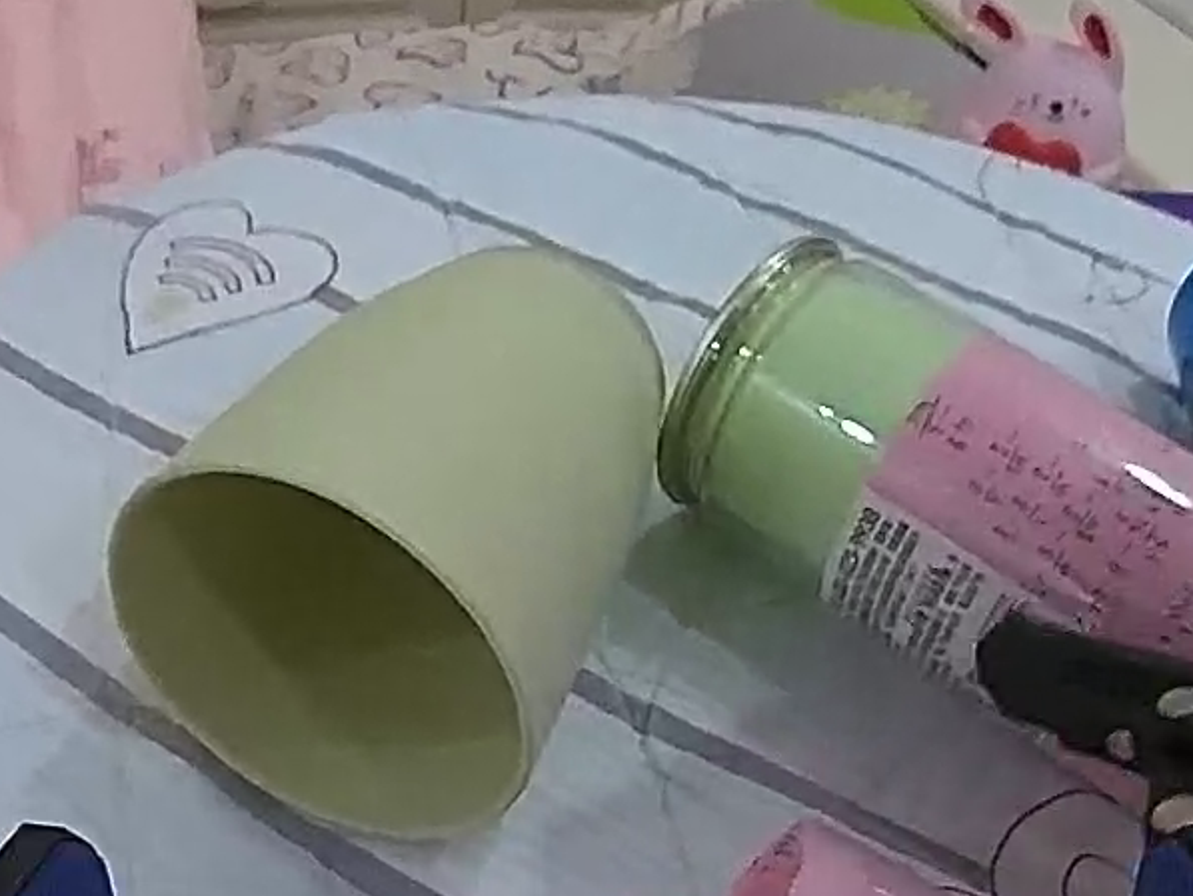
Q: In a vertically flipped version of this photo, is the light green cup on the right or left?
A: Left.
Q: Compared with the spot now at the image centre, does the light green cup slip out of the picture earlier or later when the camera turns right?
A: Earlier.
